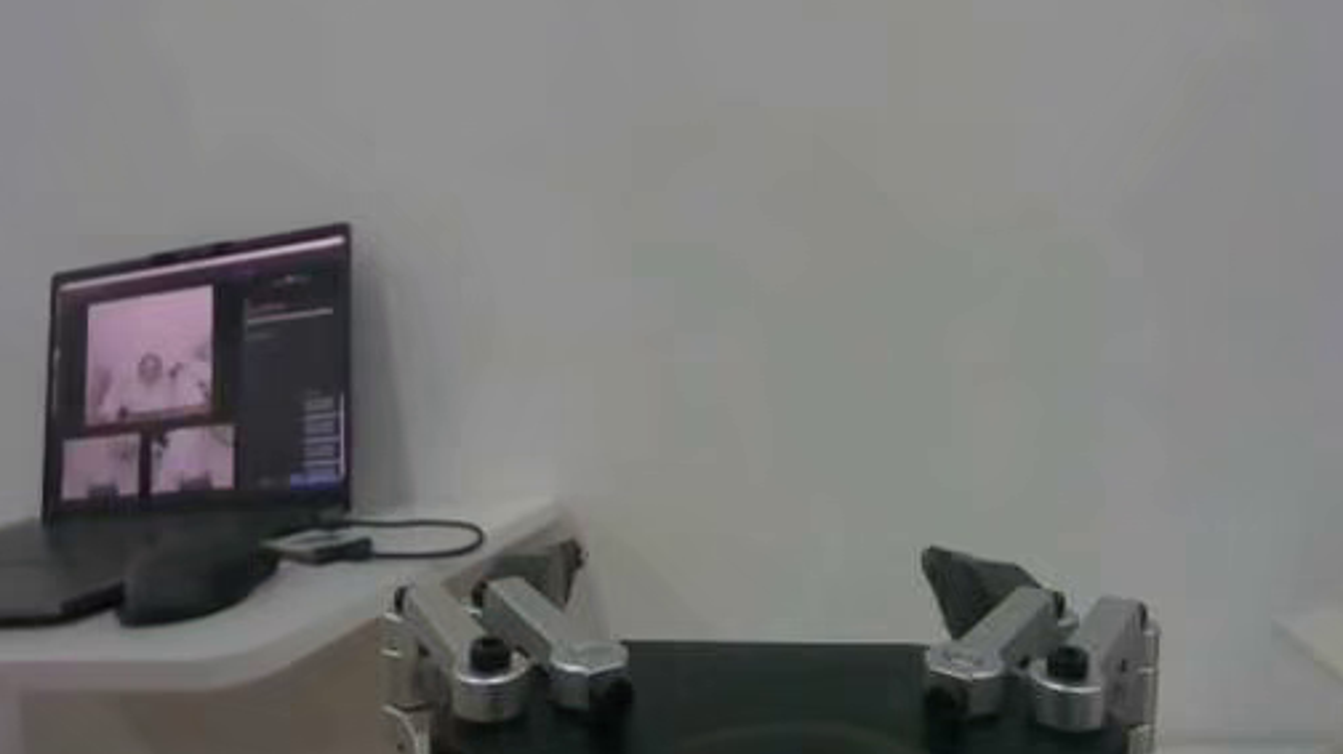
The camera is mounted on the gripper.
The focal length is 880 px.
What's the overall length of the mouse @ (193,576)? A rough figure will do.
8 cm

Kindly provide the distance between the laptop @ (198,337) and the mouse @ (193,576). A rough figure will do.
38 cm

